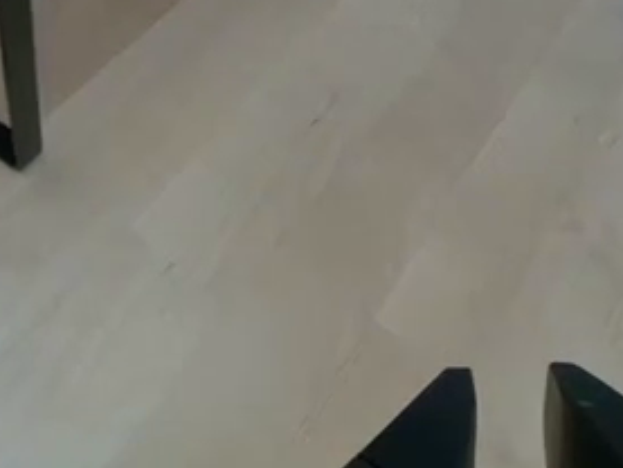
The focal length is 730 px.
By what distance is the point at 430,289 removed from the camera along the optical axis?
31.0 centimetres

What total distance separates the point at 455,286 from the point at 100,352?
14.4cm

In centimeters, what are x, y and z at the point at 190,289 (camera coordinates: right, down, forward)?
(-4.4, 2.1, 28.1)

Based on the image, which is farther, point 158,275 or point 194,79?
point 194,79

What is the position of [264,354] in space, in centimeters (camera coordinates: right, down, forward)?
(-1.7, 4.6, 28.0)

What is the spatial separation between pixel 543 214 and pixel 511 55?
0.293 ft

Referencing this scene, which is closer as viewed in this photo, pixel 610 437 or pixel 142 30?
pixel 610 437

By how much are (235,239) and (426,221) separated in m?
0.085

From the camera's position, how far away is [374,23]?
352 millimetres

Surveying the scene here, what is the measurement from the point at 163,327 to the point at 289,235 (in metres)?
0.061

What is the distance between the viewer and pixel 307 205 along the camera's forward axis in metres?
0.307

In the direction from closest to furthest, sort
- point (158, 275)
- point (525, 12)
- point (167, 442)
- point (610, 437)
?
1. point (610, 437)
2. point (167, 442)
3. point (158, 275)
4. point (525, 12)

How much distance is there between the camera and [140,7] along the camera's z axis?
0.318m

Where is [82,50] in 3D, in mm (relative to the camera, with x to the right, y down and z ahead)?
(-86, -70, 303)

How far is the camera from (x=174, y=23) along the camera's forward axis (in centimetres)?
32.0

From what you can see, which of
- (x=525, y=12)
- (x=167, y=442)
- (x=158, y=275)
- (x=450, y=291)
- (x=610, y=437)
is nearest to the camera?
(x=610, y=437)

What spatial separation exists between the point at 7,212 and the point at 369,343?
5.44 inches

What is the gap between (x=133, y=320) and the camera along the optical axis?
0.272 metres

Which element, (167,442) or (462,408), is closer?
(462,408)

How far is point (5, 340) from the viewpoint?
0.258 m

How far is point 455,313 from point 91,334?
0.471 ft

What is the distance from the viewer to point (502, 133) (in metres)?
0.352

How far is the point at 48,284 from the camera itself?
26.8cm
